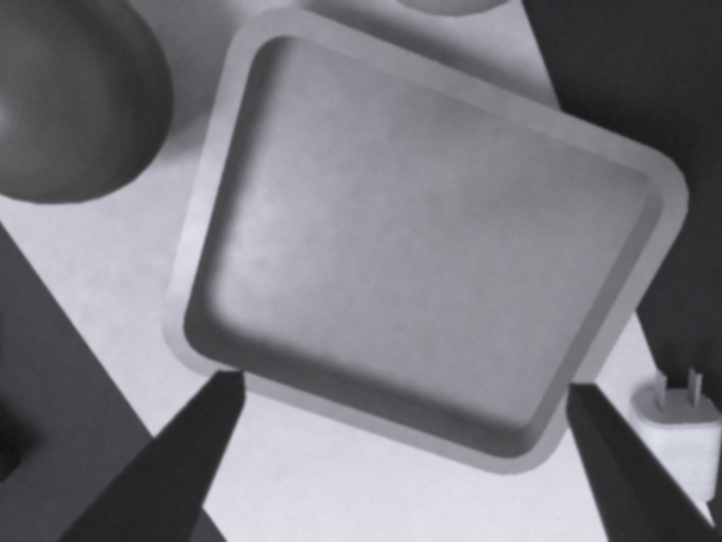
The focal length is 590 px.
Operator: Between the ball at (45, 95) and the tray at (409, 243), which is at greater depth?
Robot: the tray
Operator: Please give distance of the plug at (680, 432) from the ball at (45, 95).
Robot: about 22 cm
Operator: Depth reading at the plug at (680, 432)?
Robot: about 21 cm
Operator: How far is the surface at (304, 101) from where the picture was taken?
Robot: about 20 cm
